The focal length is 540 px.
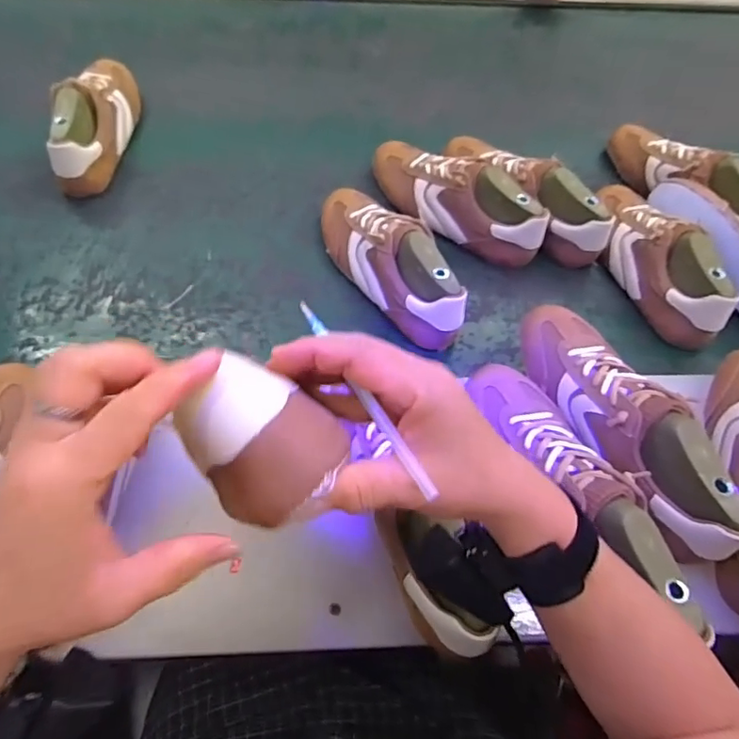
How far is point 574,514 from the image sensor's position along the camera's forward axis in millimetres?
296

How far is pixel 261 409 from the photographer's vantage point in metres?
0.246

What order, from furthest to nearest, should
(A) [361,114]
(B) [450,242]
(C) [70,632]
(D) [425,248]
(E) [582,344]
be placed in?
(A) [361,114], (B) [450,242], (D) [425,248], (E) [582,344], (C) [70,632]

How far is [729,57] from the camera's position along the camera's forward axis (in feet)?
2.925

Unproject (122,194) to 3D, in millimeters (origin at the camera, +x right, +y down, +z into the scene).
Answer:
(-341, -241, 733)

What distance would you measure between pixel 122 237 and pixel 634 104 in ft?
2.906

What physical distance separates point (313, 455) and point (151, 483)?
260 mm

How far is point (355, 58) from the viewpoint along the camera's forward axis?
96.9 cm

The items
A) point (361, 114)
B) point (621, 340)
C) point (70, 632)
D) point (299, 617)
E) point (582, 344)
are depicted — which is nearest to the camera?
point (70, 632)

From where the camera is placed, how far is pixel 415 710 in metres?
0.521

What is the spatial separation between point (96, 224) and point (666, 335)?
2.399ft

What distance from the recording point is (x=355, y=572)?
1.490 feet

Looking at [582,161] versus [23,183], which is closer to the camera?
[23,183]

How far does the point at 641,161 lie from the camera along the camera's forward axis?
828 mm

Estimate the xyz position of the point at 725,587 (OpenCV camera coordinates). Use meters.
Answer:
(0.300, 0.185, 0.474)

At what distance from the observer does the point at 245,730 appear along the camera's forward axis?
1.638ft

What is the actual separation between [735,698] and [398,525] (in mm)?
220

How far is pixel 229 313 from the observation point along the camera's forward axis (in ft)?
2.099

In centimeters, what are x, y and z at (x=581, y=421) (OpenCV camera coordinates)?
(19.2, 4.8, 50.6)

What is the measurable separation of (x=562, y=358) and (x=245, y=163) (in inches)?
20.92

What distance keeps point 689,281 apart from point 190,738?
28.24 inches

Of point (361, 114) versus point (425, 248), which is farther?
point (361, 114)

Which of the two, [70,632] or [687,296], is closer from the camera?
[70,632]
